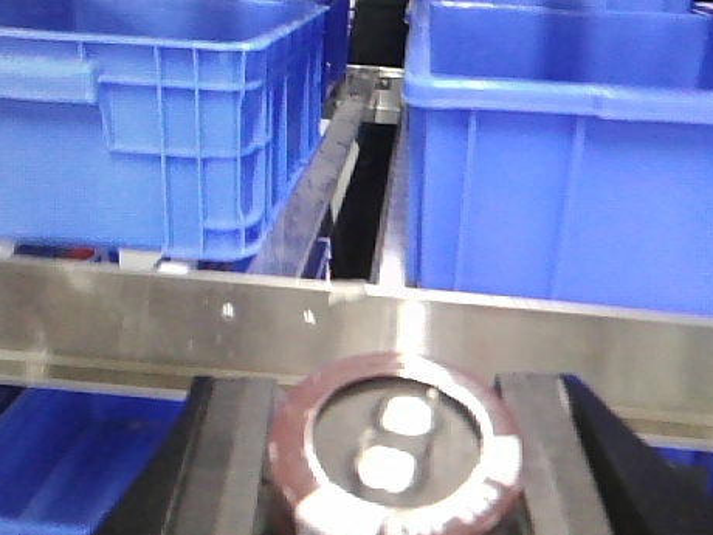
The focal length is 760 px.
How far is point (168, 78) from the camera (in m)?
0.51
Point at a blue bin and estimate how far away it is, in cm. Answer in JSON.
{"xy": [79, 115], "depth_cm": 52.3}
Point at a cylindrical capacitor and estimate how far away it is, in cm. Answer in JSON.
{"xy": [396, 453], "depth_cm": 8.8}
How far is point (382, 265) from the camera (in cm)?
53.8
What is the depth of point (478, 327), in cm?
48.8
